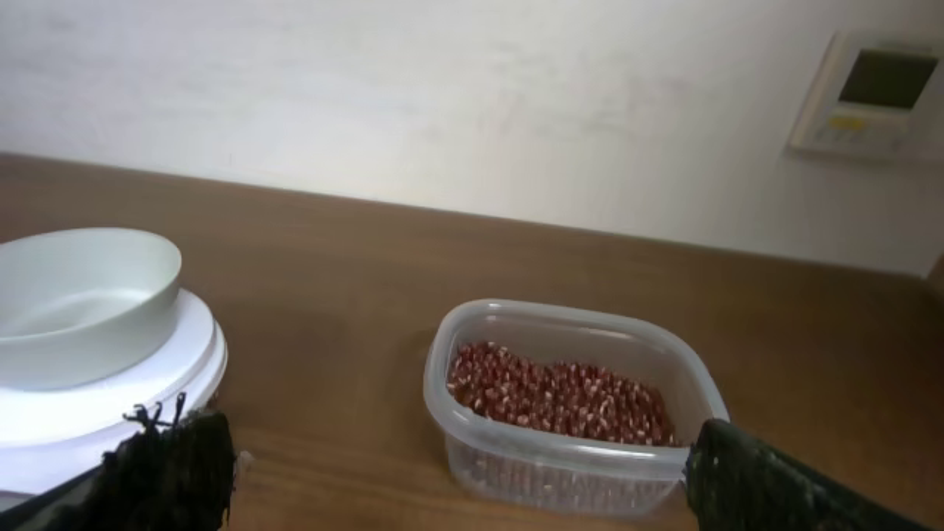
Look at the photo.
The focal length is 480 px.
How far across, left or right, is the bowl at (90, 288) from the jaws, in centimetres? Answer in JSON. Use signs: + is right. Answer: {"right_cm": -26.0}
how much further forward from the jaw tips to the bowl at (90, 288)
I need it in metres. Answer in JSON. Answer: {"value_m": 0.215}
